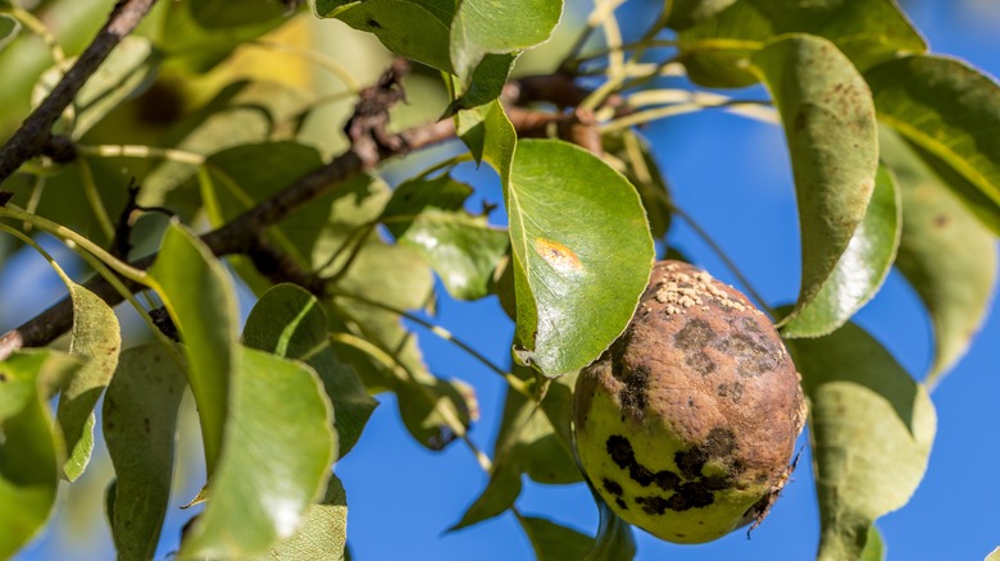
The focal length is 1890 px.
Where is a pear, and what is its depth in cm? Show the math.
Location: (689, 410)
Endpoints: (678, 541), (701, 272)
Size in the image = sqrt((701 - 678)^2 + (541 - 272)^2) = 270 px
True size ≈ 6.2 cm
Distance from the camera = focal length * true size / size in the image = 1890 * 6.2 / 270 = 43.4 cm
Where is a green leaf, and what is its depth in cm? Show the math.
Location: (823, 147)
Endpoints: (813, 37), (816, 296)
Size in the image = sqrt((816 - 813)^2 + (296 - 37)^2) = 259 px
True size ≈ 6.4 cm
Distance from the camera = focal length * true size / size in the image = 1890 * 6.4 / 259 = 46.7 cm
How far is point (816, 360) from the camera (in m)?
0.528
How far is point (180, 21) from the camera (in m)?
0.581
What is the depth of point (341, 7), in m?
0.400
